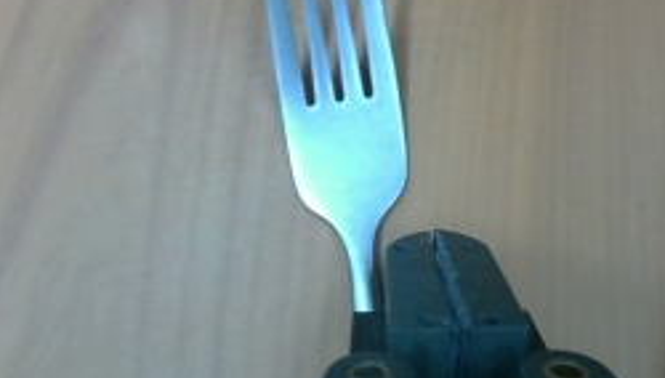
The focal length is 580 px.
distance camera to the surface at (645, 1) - 12.5 cm
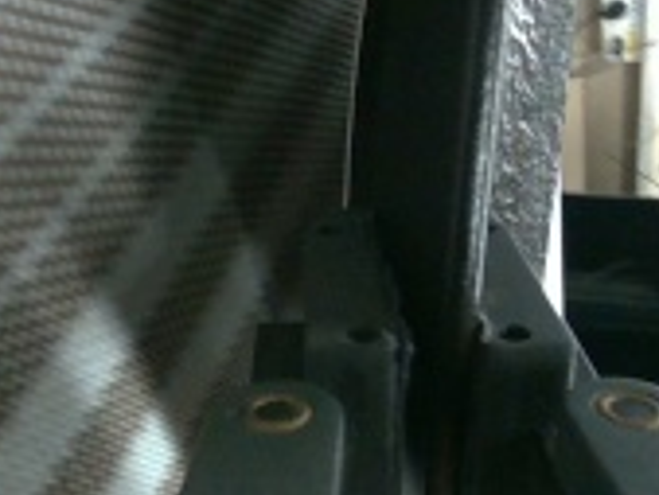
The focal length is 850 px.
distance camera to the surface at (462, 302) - 8.7 cm
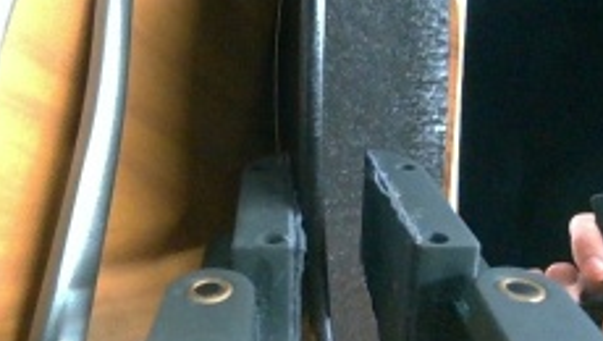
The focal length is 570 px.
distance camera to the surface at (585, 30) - 102.2 cm
